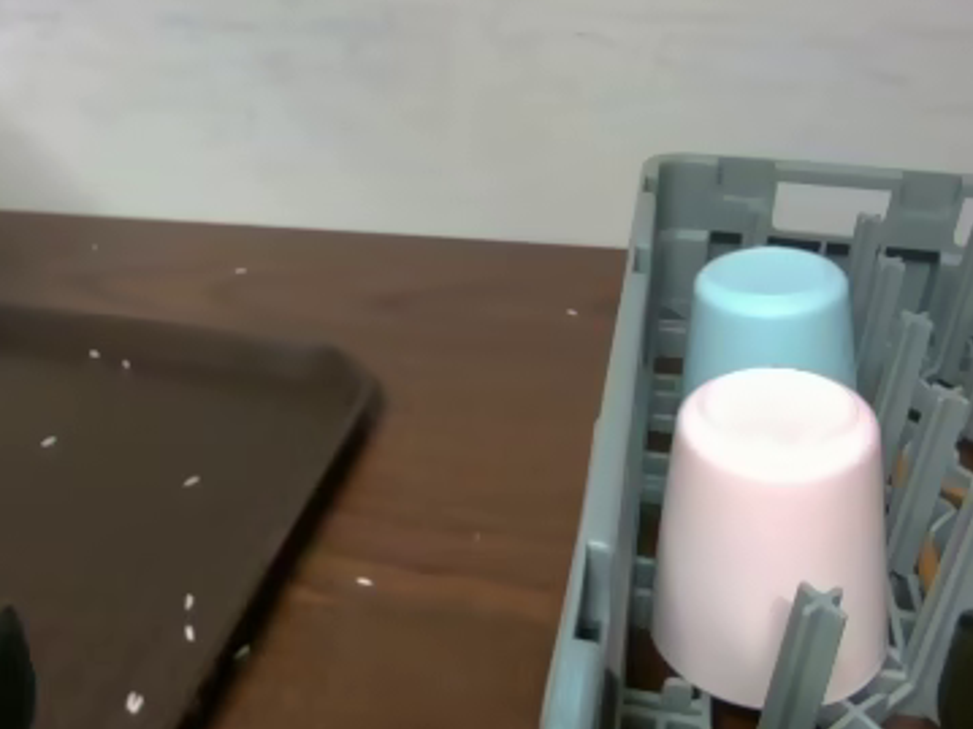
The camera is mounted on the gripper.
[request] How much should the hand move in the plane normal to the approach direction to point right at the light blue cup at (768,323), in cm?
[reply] Move the gripper 9.2 centimeters right and 4.3 centimeters down.
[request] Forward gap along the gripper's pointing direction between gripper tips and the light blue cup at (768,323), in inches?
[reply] The light blue cup at (768,323): 8.4 inches.
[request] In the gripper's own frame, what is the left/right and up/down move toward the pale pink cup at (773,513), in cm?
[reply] The in-plane displacement from the gripper axis to the pale pink cup at (773,513) amounts to 7.3 centimeters right and 6.2 centimeters down.
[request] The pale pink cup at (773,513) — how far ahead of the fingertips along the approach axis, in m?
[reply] Approximately 0.126 meters.
